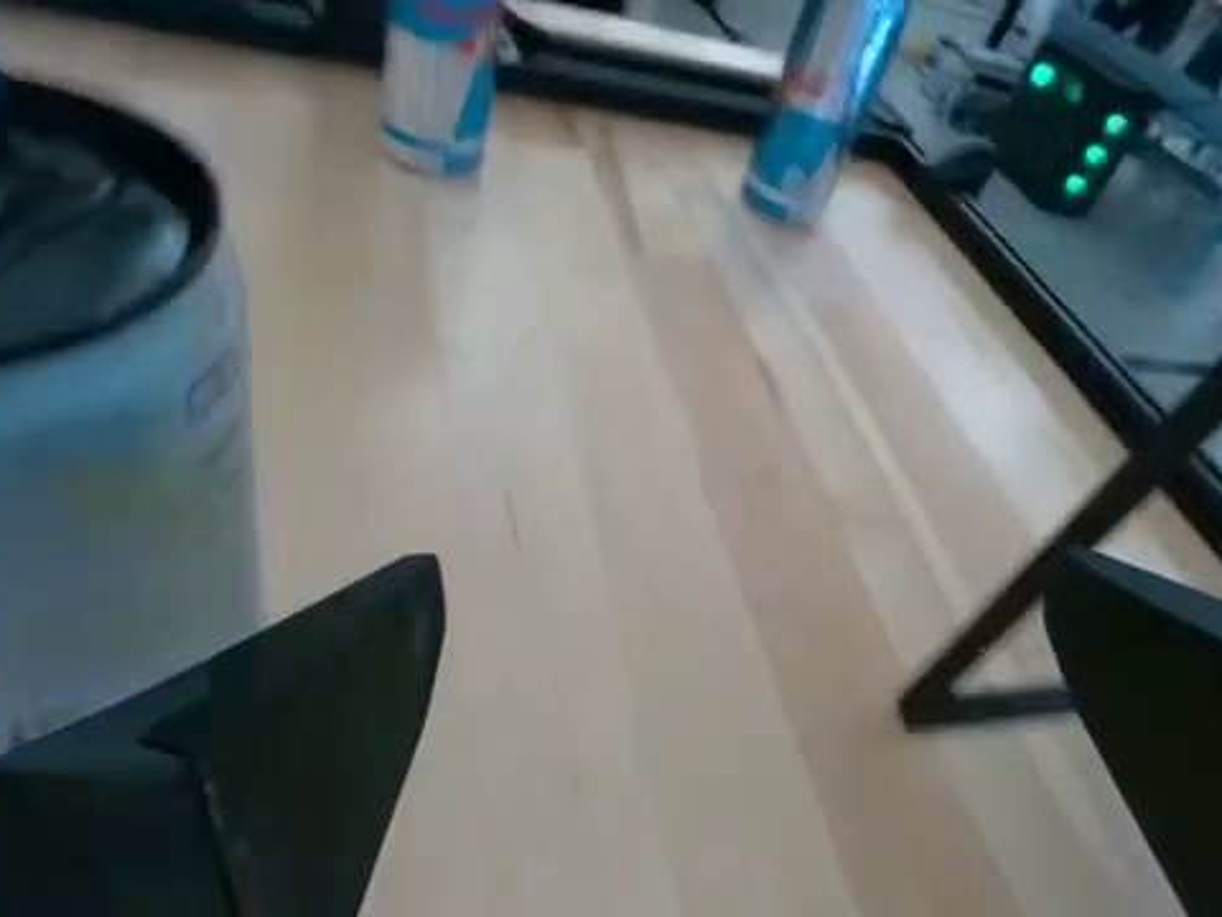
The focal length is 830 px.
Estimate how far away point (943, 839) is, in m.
0.234
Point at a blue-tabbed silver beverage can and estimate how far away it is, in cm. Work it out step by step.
Position in the image: (826, 103)
Edges: (777, 88), (861, 117)
Span in the image = √((861 - 777)² + (117 - 88)²) = 89 px
Real span ≈ 4.8 cm
Distance from the camera = focal length · real span / span in the image = 830 · 4.8 / 89 = 44.8 cm
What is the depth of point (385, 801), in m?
0.092
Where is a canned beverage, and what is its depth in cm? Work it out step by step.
Position in the image: (441, 42)
Edges: (384, 81), (491, 89)
Span in the image = √((491 - 384)² + (89 - 81)²) = 107 px
Real span ≈ 5.0 cm
Distance from the camera = focal length · real span / span in the image = 830 · 5.0 / 107 = 38.8 cm
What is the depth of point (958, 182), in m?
0.568
